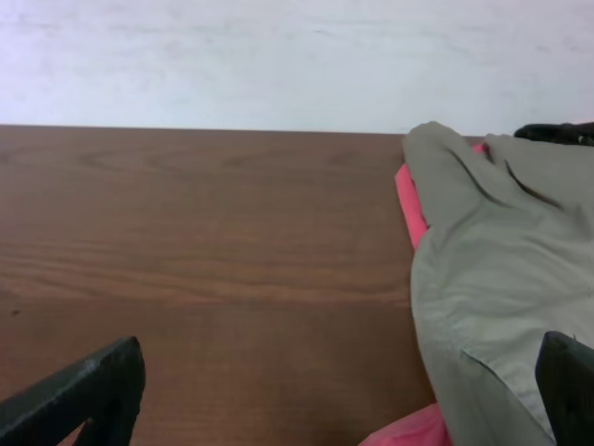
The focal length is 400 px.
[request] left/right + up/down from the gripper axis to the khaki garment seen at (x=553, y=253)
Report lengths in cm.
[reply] Right: 17.9 centimeters; down: 9.1 centimeters
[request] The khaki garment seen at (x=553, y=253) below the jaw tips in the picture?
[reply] No
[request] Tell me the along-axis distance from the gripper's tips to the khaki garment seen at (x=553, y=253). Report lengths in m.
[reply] 0.221 meters
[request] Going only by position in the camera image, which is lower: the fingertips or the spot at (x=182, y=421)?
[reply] The spot at (x=182, y=421)
